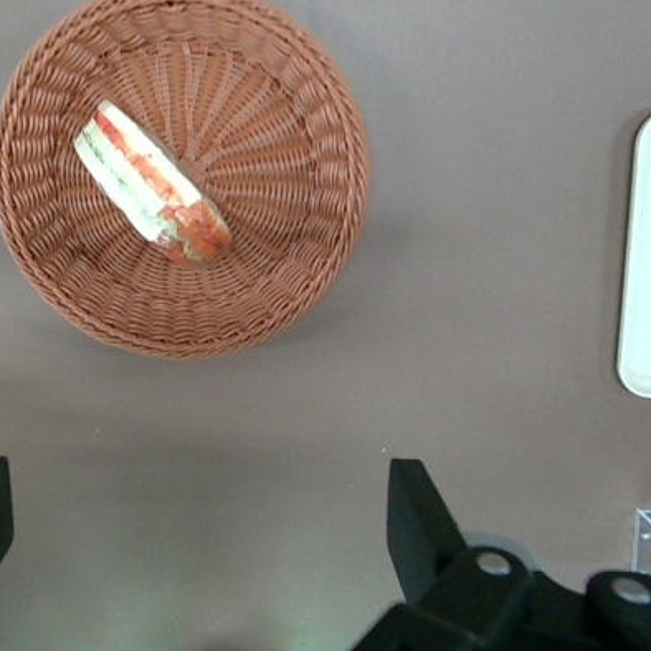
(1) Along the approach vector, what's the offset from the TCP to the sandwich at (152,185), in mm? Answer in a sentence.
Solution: Only counting the approach direction, the sandwich at (152,185) is forward of the fingertip plane by 297mm.
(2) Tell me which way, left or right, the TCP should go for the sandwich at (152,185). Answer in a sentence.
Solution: Relative to the gripper, the sandwich at (152,185) is on the left.
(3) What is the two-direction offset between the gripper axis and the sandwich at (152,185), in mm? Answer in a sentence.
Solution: In the gripper frame, pointing the fingers straight at the sandwich at (152,185) calls for a shift of 55mm left and 58mm up.
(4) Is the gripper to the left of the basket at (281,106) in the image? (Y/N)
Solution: Y.
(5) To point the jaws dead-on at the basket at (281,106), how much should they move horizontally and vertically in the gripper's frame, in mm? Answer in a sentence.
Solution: To line the gripper up with the basket at (281,106) in its own frame, it should move 38mm right and 118mm up.
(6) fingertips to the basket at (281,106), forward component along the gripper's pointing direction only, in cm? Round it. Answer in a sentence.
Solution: Along the tool axis, the basket at (281,106) sits beyond the tool tip by 39cm.
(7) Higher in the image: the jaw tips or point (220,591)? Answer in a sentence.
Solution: The jaw tips are higher in the image.
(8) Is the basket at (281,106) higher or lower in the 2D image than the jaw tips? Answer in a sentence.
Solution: The basket at (281,106) is higher in the 2D image.
